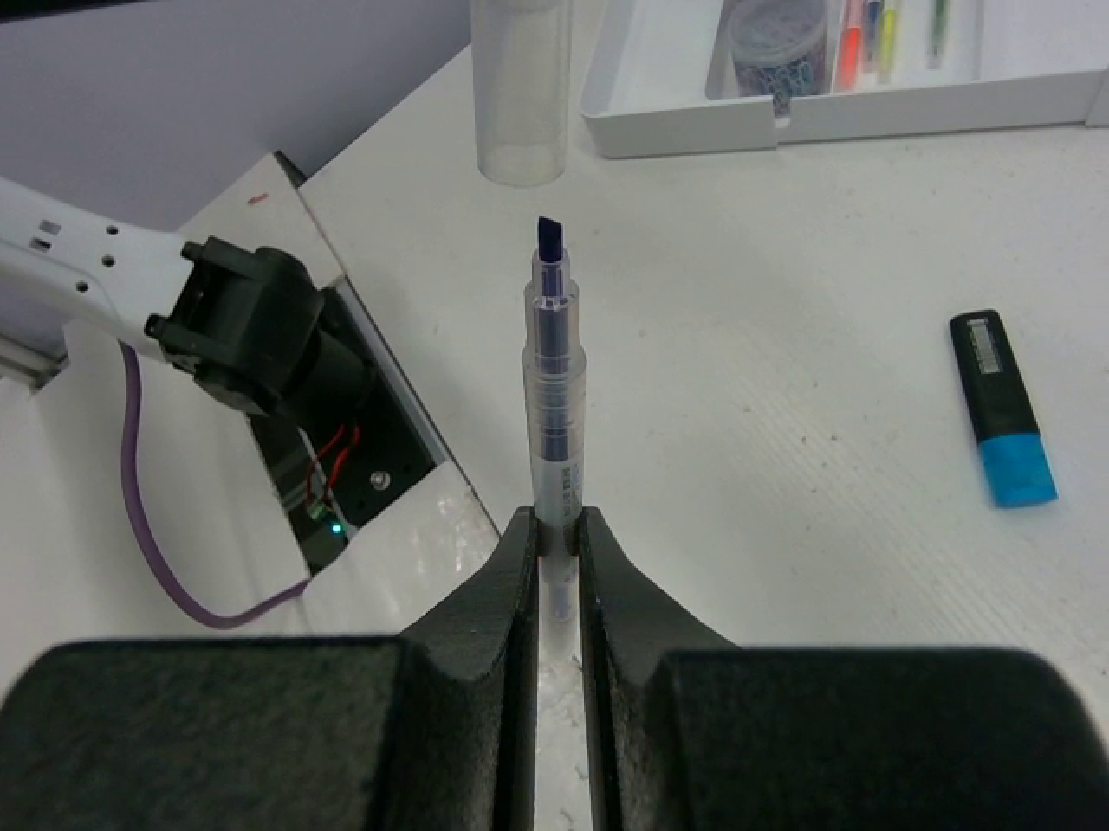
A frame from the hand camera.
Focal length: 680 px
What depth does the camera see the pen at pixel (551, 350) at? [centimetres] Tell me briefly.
The camera sees the pen at pixel (551, 350) at a depth of 10.6 cm.
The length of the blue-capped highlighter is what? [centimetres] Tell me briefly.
The maximum extent of the blue-capped highlighter is roughly 10.5 cm.
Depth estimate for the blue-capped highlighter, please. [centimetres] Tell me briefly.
In this image, the depth of the blue-capped highlighter is roughly 33.2 cm.
